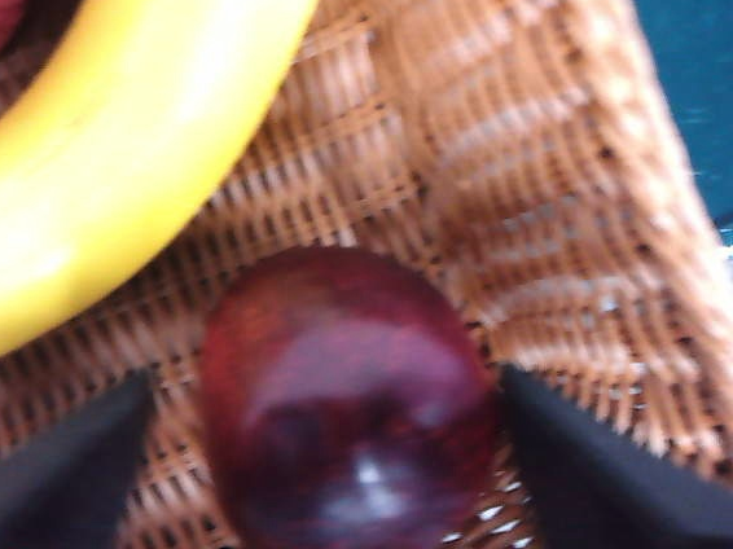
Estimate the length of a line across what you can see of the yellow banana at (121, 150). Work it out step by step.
True size ≈ 4.2 cm
Opposite edges: (35, 79), (195, 212)
Size in the image = sqrt((195 - 35)^2 + (212 - 79)^2) = 208 px
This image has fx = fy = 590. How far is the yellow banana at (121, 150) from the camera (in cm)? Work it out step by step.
Depth = focal length * true size / size in the image = 590 * 4.2 / 208 = 11.9 cm
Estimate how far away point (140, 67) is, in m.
0.11
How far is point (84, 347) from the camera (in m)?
0.15
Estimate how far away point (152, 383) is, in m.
0.12
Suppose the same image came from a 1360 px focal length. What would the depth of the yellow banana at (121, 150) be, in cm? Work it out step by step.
Depth = focal length * true size / size in the image = 1360 * 4.2 / 208 = 27.5 cm
